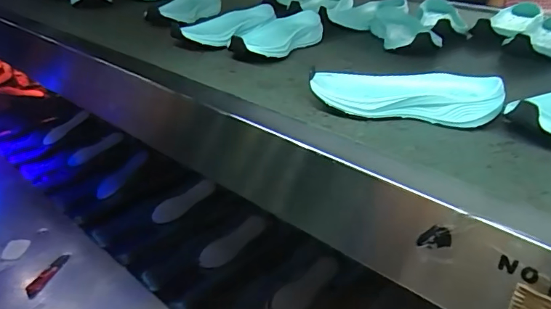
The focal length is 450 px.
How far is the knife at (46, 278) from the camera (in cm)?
83.6
